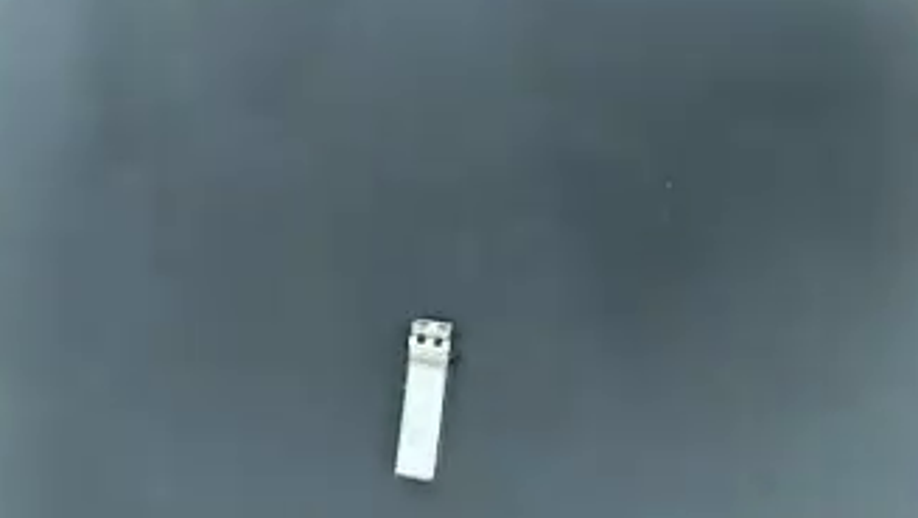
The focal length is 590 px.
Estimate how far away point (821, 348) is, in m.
0.198
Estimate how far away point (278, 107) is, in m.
0.219
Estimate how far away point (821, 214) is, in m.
0.198
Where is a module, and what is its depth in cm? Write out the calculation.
Pixel: (426, 396)
Edges: (416, 480), (432, 321)
Span in the image = √((432 - 416)² + (480 - 321)²) = 160 px
Physical span ≈ 5.8 cm
Depth = focal length · physical span / span in the image = 590 · 5.8 / 160 = 21.4 cm
